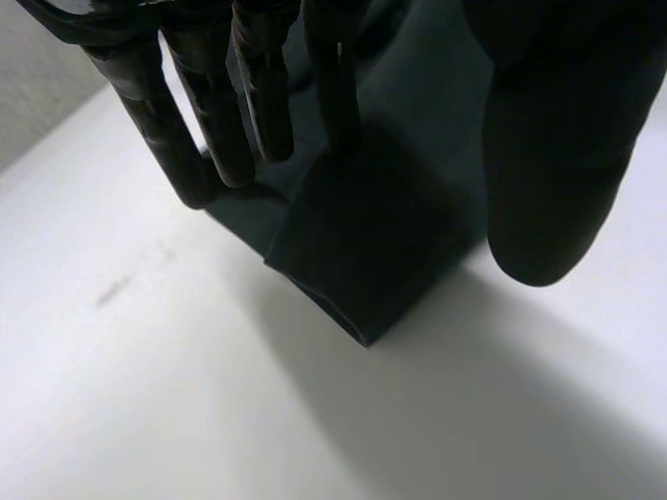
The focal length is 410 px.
Say the depth of pixel x=62, y=348.
[a] 0.254 metres
[b] 0.121 metres
Answer: a
If you measured straight from pixel x=93, y=191 to pixel x=529, y=317 with a ruler, what would you get?
[a] 0.752 metres
[b] 0.407 metres
Answer: b
does the camera sit more than 0.9 metres from pixel x=93, y=191
[a] No
[b] Yes
Answer: a
Tell me how far it is between pixel x=29, y=319 and pixel x=117, y=297.
[a] 0.088 metres
[b] 0.019 metres
[c] 0.009 metres
[d] 0.041 metres
Answer: a
Give me the range from the camera to pixel x=29, y=319.
[a] 0.207 metres
[b] 0.294 metres
Answer: b
Does pixel x=117, y=297 sit beyond the 0.39 metres mark from the camera?
[a] No
[b] Yes
Answer: a
Tell me if pixel x=529, y=317 is farther away than pixel x=534, y=480.
[a] Yes
[b] No
Answer: a
